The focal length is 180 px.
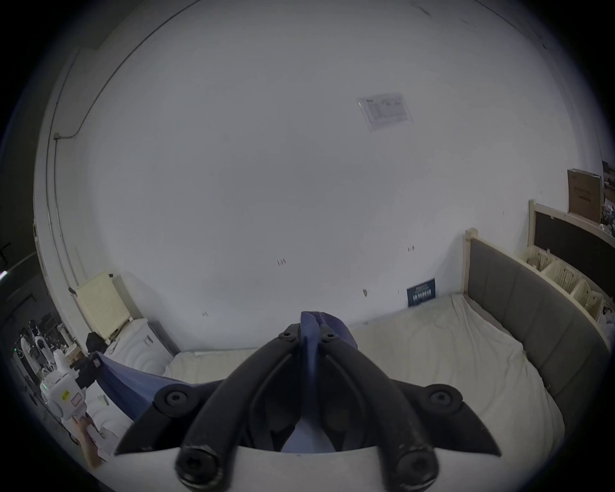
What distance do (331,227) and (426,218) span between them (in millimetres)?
460

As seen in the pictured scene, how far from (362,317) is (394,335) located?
0.729ft

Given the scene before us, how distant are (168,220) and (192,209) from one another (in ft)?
0.65

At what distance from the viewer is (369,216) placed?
0.75m

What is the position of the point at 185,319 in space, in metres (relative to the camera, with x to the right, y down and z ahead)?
(-0.879, 0.525, 1.053)

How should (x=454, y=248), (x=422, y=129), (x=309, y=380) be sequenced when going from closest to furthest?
1. (x=309, y=380)
2. (x=422, y=129)
3. (x=454, y=248)

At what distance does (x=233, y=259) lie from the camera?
86.6 centimetres

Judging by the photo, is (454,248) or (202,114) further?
(454,248)

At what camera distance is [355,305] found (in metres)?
0.89

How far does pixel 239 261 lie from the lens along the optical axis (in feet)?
2.84

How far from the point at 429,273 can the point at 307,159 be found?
821 millimetres

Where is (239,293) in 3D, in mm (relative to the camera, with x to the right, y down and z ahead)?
(-372, 257, 927)

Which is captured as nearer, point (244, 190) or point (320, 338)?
point (320, 338)

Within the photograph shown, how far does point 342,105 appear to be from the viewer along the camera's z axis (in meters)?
0.60

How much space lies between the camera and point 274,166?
28.08 inches

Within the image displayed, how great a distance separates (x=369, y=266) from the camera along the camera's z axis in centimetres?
82.4

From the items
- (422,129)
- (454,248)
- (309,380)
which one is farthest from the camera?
(454,248)

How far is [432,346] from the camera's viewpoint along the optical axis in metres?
0.57

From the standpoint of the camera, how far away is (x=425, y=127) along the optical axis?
59.4 centimetres

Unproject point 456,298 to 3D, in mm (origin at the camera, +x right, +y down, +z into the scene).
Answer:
(769, 266, 706)

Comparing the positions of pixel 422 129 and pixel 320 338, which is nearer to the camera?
pixel 320 338

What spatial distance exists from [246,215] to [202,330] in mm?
913

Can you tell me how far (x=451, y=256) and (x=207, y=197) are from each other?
1285mm
